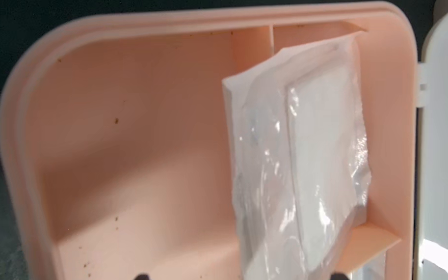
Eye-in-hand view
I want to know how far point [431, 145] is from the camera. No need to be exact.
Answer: 168 millimetres
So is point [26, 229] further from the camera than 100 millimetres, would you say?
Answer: no
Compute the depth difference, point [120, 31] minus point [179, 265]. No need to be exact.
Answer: -54 millimetres
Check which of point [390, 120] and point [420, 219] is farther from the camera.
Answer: point [420, 219]
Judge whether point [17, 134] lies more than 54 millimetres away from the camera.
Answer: yes
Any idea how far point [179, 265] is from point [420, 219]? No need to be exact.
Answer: 133 millimetres
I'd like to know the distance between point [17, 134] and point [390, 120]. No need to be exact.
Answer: 147 millimetres
